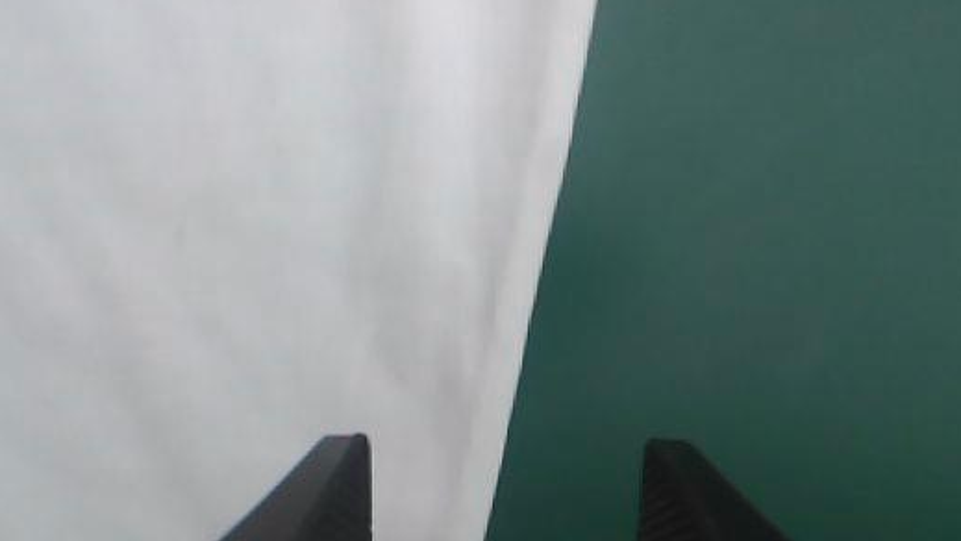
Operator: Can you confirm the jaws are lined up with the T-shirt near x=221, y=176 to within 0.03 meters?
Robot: no
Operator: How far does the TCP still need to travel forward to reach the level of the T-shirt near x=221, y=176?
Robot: 11.7 centimeters
